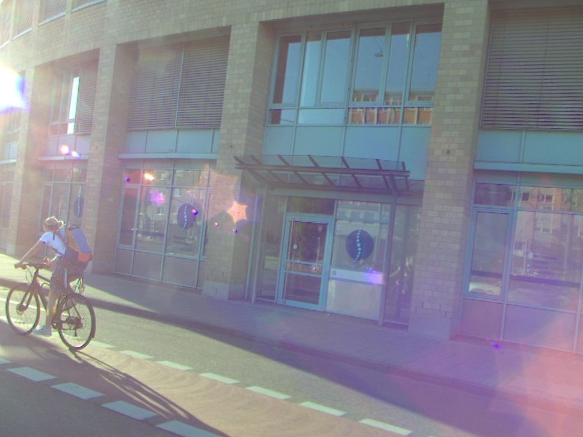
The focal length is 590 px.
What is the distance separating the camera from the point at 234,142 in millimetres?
15150

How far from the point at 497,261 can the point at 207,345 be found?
6708 mm

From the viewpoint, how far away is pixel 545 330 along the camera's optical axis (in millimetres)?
12152

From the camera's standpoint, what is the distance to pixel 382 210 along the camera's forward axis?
13.9 metres

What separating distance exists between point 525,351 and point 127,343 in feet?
25.5

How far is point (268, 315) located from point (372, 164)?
13.7ft

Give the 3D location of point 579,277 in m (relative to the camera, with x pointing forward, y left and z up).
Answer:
(12.06, -5.78, -1.15)

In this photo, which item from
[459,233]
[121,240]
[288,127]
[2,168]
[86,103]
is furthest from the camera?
[2,168]

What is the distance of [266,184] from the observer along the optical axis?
578 inches

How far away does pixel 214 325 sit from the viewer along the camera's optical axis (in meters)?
11.0

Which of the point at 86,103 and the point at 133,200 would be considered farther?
the point at 86,103

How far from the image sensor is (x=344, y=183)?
46.9ft

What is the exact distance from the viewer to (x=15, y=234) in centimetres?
2183

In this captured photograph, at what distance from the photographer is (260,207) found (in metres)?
15.6

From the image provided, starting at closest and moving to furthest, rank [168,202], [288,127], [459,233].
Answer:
1. [459,233]
2. [288,127]
3. [168,202]

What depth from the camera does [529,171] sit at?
12.3m

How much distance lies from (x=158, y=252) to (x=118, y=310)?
5333mm

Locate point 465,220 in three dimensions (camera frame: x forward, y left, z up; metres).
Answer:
(12.44, -3.61, -0.05)

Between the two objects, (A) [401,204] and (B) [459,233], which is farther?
(A) [401,204]

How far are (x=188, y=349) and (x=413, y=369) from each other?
3.43 m

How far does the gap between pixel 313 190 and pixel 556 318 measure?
595 centimetres

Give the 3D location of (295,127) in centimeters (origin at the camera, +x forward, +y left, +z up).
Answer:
(1516, -10, 219)

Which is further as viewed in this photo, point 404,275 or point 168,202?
point 168,202
